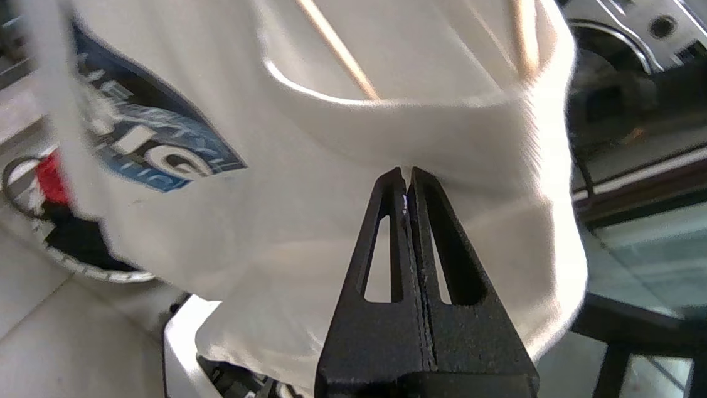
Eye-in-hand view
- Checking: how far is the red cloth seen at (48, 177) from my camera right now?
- ~800 mm
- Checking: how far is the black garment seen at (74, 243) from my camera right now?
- ~807 mm
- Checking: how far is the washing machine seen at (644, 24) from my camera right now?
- ~954 mm
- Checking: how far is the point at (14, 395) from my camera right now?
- ~857 mm
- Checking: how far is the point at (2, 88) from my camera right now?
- ~838 mm
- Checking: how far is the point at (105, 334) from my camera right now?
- ~947 mm
